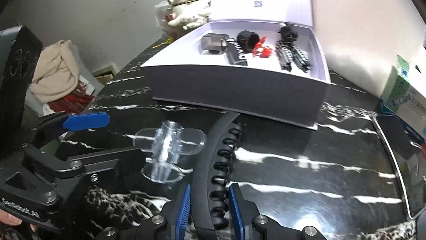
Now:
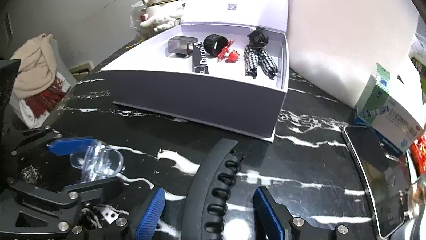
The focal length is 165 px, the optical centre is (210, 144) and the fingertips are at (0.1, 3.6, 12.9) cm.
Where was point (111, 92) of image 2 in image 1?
[149, 89]
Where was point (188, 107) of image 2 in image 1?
[235, 99]
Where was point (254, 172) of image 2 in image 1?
[304, 157]
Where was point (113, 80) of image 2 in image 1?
[155, 75]
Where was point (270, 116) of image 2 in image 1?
[314, 106]
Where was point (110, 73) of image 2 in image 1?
[150, 68]
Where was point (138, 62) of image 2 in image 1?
[175, 59]
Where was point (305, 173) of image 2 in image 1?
[346, 157]
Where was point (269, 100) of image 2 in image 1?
[312, 90]
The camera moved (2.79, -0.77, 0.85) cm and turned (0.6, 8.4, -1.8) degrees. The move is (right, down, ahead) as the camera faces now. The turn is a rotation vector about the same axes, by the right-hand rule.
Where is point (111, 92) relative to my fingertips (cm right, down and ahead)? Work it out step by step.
Same point in image 1: (149, 89)
Lens distortion: too large to triangulate
Estimated depth: about 19.6 cm
Right of the camera: about -14.1 cm
Down from the camera: about -7.4 cm
From the fingertips = (right, down, depth) - fingertips = (-14.1, -7.4, 19.6) - (0.1, 3.6, 12.9) = (-14.2, -11.0, 6.7) cm
Would the fingertips close on that exact spot? no
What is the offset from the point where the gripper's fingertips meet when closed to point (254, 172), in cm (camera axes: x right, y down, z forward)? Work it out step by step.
Same point in image 1: (304, 157)
Lens distortion: too large to triangulate
Estimated depth: about 13.7 cm
Right of the camera: about 3.8 cm
Down from the camera: about 2.4 cm
From the fingertips = (right, down, depth) - fingertips = (3.8, 2.4, 13.7) - (0.1, 3.6, 12.9) = (3.7, -1.2, 0.8) cm
Would the fingertips close on that exact spot? maybe
